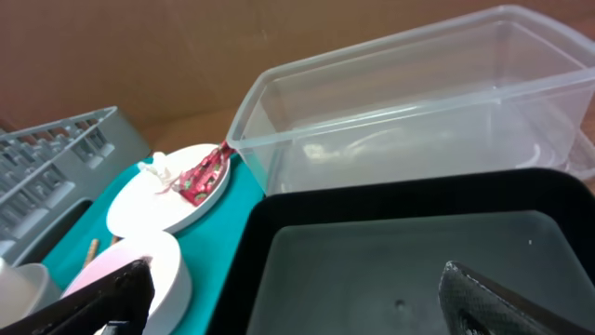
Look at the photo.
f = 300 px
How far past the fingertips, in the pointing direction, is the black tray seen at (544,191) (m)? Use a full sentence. Measured along the approach axis, the fingertips are short of the black tray seen at (544,191) by 0.140 metres.
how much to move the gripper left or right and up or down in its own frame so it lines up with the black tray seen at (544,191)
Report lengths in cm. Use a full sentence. To center the black tray seen at (544,191) on the tool axis, the gripper moves 19.9 centimetres to the right and 4.7 centimetres down.
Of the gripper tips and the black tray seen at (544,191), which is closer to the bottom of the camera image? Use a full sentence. The gripper tips are nearer the bottom of the camera image than the black tray seen at (544,191).
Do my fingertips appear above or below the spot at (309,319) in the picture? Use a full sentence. The fingertips appear above the spot at (309,319) in the picture.
